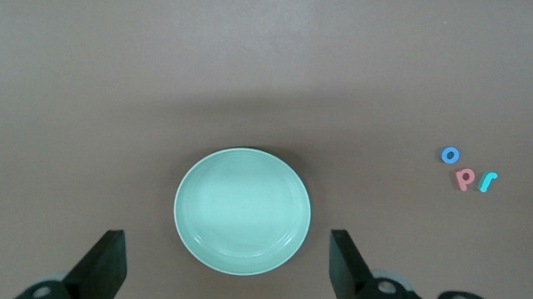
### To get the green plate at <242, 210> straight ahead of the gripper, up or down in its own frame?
down

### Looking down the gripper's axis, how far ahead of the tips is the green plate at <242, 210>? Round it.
0.34 metres

